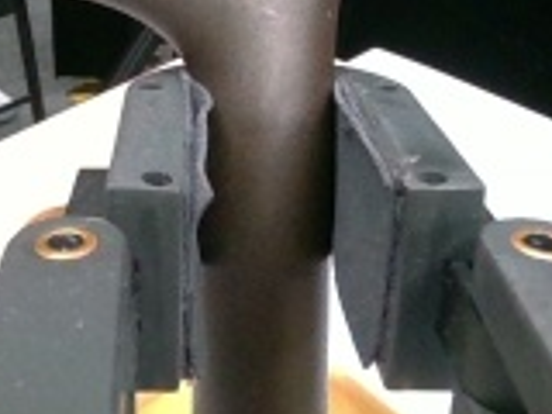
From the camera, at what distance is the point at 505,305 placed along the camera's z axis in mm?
71

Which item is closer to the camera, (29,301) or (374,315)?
(29,301)

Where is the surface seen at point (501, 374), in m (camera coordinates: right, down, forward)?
(0.021, 0.016, 0.075)

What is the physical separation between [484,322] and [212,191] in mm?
39

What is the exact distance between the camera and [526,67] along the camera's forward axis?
108.1cm

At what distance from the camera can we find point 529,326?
0.067 metres

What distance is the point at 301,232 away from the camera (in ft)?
0.335

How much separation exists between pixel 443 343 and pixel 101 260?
40 mm

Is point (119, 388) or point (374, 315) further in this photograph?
point (374, 315)

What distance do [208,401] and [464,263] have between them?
0.142 feet

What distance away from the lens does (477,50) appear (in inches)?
43.93

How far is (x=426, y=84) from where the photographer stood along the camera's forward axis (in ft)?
1.532

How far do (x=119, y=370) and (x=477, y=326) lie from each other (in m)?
0.038

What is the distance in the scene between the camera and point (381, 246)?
0.086 metres

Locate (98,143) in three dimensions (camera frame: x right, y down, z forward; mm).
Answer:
(-99, -36, 409)

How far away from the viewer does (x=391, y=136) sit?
91mm

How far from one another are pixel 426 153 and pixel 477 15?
1.073m

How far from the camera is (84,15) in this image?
4.456ft

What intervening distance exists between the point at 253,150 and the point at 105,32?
4.366 ft

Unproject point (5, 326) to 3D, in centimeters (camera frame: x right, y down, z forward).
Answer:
(-2.3, 1.0, 6.2)
